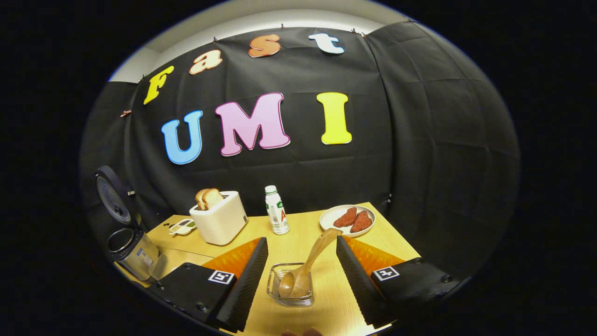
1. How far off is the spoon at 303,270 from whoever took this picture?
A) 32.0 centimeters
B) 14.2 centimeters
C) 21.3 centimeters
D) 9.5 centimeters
C
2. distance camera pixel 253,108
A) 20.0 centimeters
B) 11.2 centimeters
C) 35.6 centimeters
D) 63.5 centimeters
D
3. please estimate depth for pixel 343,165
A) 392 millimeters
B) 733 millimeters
B
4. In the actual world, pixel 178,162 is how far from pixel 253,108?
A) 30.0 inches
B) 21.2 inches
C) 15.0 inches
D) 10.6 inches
B
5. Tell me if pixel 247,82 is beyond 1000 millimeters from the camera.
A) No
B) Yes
A
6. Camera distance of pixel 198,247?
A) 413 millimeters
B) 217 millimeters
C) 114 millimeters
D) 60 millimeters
A
